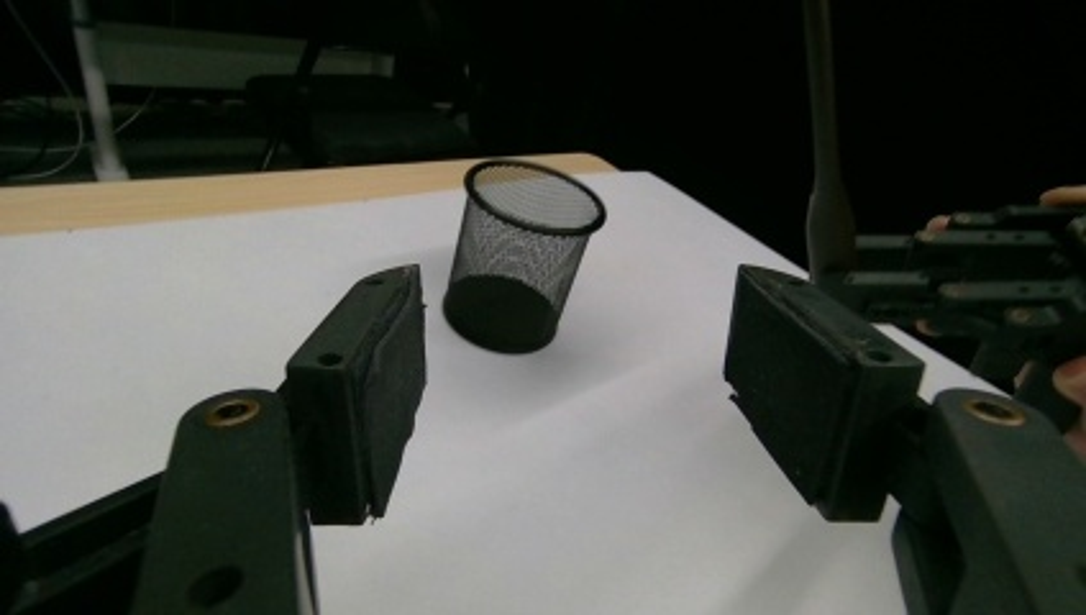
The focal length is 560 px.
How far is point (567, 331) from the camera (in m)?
0.407
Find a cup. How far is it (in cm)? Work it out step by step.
Location: (526, 295)
Opposite edges: (485, 348), (545, 168)
Span in the image = √((545 - 485)² + (348 - 168)²) = 190 px
True span ≈ 12.8 cm
Distance = focal length × true span / span in the image = 560 × 12.8 / 190 = 37.7 cm
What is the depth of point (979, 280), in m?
0.243
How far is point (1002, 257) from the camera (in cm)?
23.6
